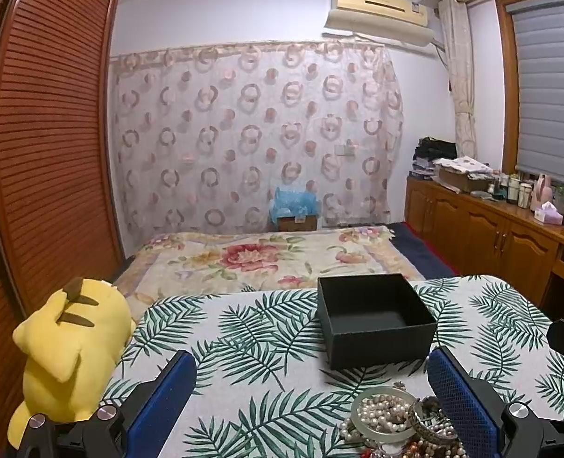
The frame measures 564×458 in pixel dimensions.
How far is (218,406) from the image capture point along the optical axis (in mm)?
255

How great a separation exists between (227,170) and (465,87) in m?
1.998

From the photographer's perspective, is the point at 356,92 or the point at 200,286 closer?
the point at 200,286

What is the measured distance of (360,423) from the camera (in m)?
0.206

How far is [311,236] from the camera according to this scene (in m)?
1.514

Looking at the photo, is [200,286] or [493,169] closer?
[200,286]

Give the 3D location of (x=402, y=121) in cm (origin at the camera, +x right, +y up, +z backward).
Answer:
(96.6, 93.3, -213.7)

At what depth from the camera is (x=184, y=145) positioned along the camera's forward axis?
6.740ft

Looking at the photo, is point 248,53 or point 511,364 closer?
point 511,364

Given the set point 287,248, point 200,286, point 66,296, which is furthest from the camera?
point 287,248

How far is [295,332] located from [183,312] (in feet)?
0.607

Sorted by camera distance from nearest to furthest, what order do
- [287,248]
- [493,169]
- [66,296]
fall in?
[66,296]
[287,248]
[493,169]

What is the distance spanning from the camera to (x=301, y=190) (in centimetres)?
226.6

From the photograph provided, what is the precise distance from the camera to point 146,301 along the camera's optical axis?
87.6 centimetres

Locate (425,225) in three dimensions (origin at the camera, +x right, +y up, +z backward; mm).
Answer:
(1111, 51, -2055)

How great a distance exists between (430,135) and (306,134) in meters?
1.092

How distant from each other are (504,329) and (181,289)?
39.92 inches

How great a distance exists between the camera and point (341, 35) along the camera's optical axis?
1919 millimetres

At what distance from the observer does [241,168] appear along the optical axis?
216.4 cm

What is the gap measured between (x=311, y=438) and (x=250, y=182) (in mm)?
2080

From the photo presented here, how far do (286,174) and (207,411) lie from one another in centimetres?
207.6

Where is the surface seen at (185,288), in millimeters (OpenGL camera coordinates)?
(-371, -216, -1033)

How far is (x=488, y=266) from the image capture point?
53.08 inches
